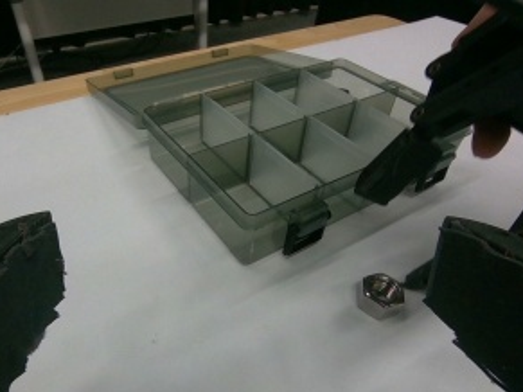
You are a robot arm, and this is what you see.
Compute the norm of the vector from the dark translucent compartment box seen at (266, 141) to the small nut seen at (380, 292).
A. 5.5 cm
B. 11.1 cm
B.
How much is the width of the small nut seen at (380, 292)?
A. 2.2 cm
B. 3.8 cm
A.
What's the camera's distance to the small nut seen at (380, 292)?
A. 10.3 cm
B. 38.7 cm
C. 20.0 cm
C.
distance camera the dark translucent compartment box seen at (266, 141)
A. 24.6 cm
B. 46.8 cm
A.
